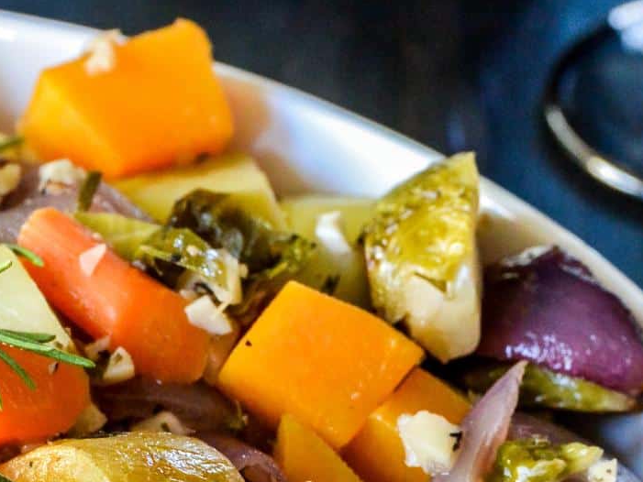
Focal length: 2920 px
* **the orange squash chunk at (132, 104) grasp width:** 2.3 centimeters
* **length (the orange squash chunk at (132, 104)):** 3.6 centimeters
